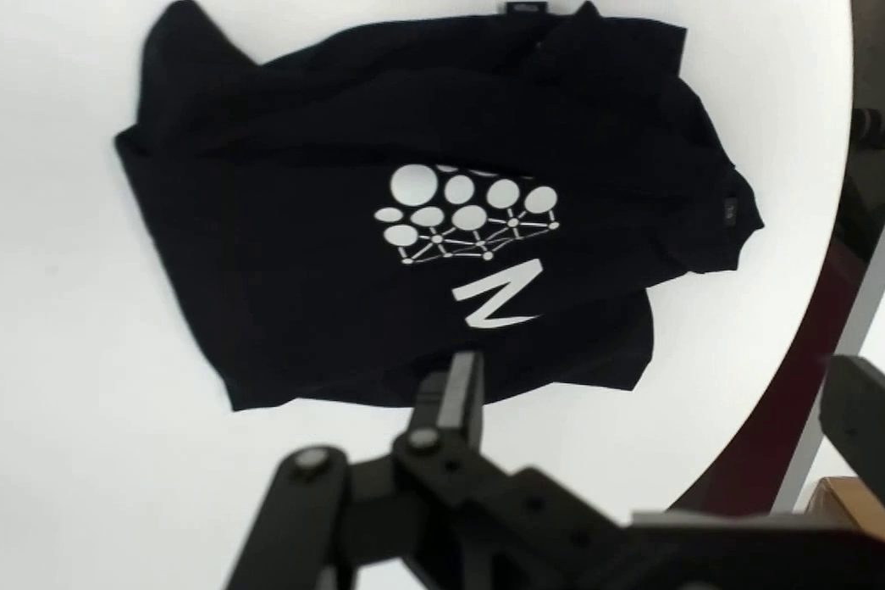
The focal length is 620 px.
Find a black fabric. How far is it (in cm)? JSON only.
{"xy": [538, 102], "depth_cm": 36.9}
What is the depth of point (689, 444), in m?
0.553
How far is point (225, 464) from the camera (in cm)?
50.4
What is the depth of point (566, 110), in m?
0.376
